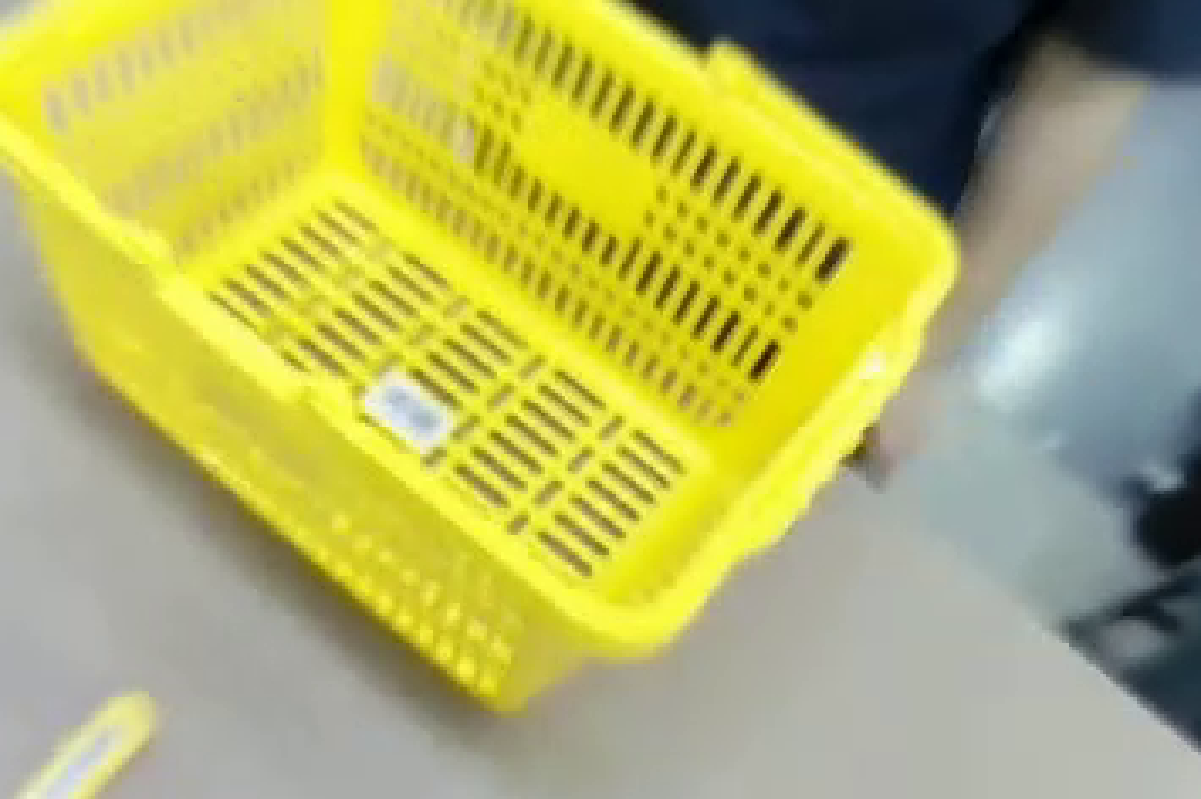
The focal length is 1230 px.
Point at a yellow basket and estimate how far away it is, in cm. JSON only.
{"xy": [495, 279], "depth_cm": 65.0}
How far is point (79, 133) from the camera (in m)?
0.473
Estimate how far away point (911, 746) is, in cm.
60.2
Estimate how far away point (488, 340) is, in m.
0.640
